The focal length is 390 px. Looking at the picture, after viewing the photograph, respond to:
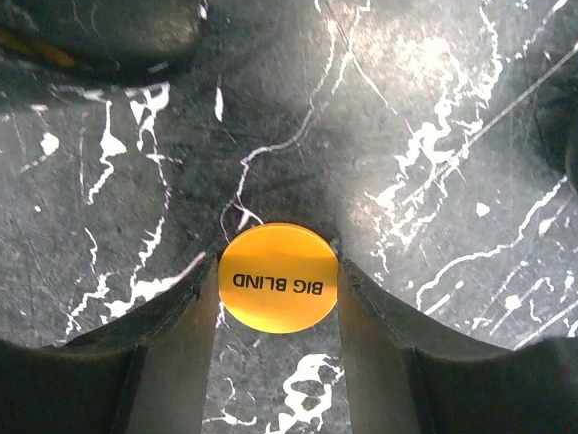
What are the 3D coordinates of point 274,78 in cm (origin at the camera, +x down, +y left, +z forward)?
(-4.4, 0.5, 12.4)

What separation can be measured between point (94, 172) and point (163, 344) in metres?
0.085

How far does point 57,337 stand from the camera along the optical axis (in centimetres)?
16.6

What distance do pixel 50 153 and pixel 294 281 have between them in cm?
9.7

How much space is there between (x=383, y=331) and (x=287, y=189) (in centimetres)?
7.1

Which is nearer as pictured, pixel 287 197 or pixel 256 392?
pixel 287 197

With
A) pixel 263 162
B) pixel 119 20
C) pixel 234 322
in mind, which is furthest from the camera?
pixel 234 322

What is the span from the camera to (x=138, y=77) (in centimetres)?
12.1

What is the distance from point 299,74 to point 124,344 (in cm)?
9.3

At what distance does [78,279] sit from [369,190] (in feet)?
0.388

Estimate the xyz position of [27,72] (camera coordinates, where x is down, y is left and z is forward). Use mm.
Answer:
(-44, 81, 118)

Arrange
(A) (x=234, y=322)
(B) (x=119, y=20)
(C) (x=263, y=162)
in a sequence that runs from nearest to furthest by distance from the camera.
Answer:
(B) (x=119, y=20)
(C) (x=263, y=162)
(A) (x=234, y=322)

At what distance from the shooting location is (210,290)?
4.80 inches

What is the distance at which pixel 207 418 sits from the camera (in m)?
0.190

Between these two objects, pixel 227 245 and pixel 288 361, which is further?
pixel 288 361

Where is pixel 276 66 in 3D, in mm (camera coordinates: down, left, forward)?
(-47, 4, 123)

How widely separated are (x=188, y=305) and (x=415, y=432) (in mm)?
57

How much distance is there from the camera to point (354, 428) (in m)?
0.112

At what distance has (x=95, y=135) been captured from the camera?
13.0 cm

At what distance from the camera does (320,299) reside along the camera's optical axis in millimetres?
151

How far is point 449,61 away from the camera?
12.4cm

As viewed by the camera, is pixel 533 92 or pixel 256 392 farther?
pixel 256 392

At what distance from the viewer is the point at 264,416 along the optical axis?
191 millimetres
